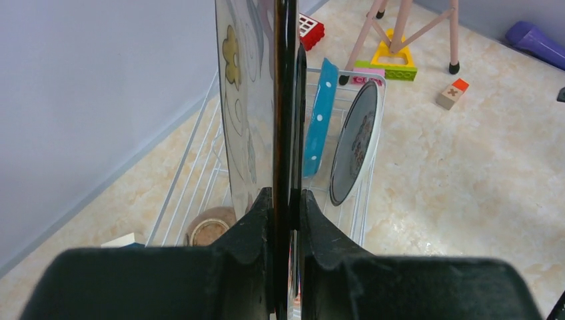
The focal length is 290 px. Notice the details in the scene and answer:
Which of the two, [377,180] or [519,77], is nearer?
[377,180]

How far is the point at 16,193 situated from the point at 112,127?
0.192 m

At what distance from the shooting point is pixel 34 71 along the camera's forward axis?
1.362 ft

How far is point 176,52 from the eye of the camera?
561mm

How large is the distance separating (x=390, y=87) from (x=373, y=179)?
211 millimetres

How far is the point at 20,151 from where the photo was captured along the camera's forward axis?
1.530 ft

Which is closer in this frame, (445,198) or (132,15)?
(132,15)

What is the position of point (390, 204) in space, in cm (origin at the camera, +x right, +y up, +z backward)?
(18.4, -7.9, -51.1)

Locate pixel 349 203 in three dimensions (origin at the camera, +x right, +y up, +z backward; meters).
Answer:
(0.112, -0.079, -0.521)

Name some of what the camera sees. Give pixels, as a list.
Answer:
- plate (285, 113)

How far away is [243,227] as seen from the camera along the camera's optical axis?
9.4 centimetres

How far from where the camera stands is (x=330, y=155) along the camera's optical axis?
0.563 meters

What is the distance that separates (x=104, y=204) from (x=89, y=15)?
354mm

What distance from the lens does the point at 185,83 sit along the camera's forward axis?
622 millimetres

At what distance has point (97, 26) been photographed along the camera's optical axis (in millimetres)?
437

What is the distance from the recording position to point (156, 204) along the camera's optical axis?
0.569 m

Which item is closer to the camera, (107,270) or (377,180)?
(107,270)

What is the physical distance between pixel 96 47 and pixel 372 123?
0.442 m
